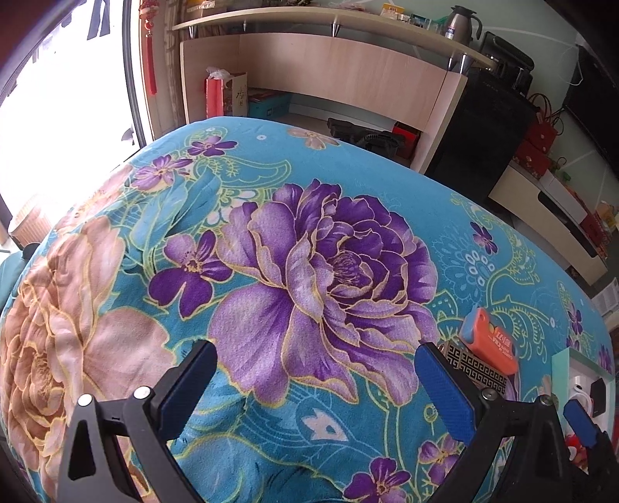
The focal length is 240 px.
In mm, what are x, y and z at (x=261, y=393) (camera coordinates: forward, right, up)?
(126, -32, -72)

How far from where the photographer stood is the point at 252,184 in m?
0.226

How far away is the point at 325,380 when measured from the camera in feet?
0.452

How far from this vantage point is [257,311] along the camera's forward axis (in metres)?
0.155

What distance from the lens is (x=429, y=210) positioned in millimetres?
244

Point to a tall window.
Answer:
[57, 128]

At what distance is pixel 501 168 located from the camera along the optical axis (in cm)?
80.1

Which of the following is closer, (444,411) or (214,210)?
(444,411)

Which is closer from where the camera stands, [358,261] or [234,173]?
[358,261]

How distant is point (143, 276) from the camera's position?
15.0cm

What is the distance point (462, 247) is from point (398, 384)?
166 mm

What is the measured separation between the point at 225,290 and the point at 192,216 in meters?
0.085

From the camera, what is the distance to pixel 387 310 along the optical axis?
0.572 ft

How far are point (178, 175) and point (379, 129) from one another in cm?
140.6

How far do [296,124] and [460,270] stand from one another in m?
1.425

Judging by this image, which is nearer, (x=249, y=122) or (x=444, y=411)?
(x=444, y=411)

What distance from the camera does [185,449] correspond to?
96mm

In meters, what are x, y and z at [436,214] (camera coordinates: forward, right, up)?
(0.243, 0.141, 0.068)
